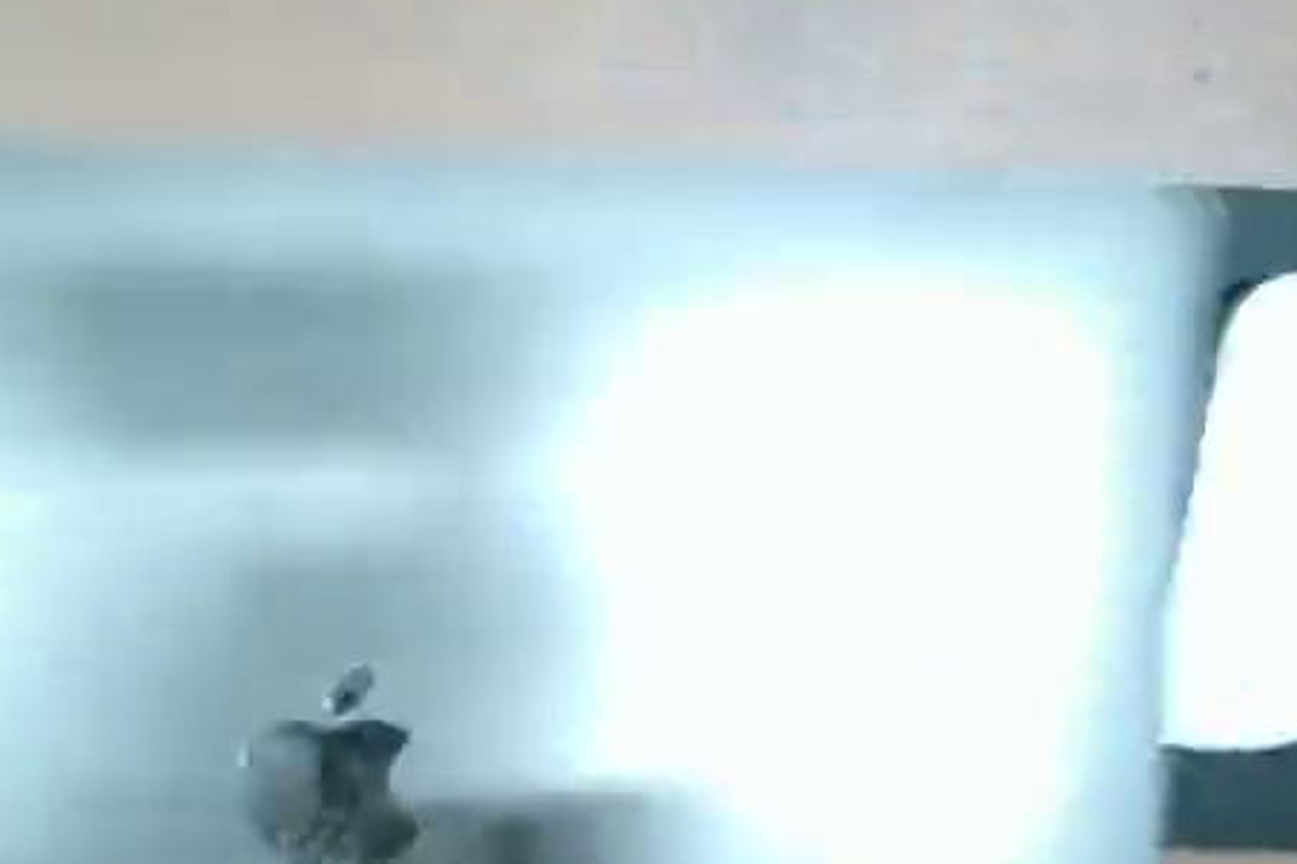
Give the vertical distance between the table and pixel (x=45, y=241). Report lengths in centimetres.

3.0

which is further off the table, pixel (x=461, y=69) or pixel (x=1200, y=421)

pixel (x=1200, y=421)

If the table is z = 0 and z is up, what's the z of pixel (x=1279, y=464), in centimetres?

2.5

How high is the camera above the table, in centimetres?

25.9

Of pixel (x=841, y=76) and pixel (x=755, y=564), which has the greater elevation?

pixel (x=755, y=564)

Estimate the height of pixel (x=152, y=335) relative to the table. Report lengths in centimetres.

3.3

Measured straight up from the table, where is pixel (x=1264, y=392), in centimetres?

2.4

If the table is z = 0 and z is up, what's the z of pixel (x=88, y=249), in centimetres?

3.0

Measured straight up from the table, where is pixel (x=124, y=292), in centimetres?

3.2

